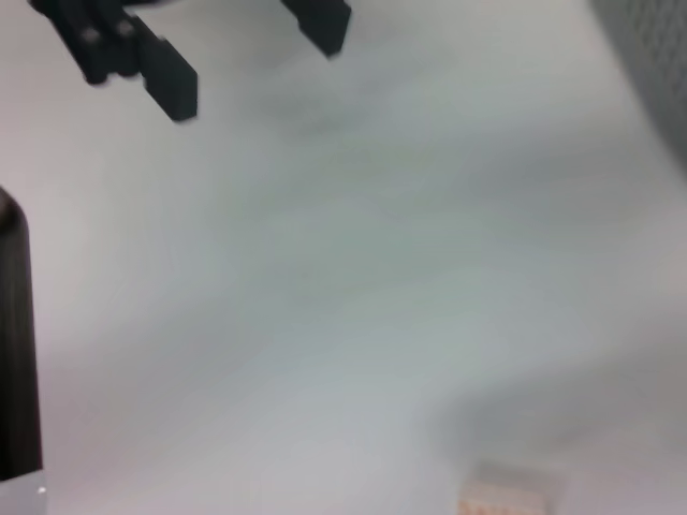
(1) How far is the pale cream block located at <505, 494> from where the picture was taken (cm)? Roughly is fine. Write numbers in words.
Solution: twenty-five centimetres
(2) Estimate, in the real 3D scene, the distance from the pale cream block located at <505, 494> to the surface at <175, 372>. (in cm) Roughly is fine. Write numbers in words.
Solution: fifteen centimetres
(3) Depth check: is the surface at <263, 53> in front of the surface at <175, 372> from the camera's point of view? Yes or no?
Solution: no
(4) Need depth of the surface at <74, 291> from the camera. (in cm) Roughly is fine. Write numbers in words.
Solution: thirty-three centimetres
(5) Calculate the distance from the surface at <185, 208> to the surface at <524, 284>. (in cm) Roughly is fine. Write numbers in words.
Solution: seventeen centimetres
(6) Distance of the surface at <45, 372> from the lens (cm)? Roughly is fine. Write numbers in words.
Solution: thirty-one centimetres
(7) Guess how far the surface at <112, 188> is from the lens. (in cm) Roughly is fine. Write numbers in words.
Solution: thirty-five centimetres
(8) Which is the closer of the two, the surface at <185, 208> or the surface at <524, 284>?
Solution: the surface at <524, 284>
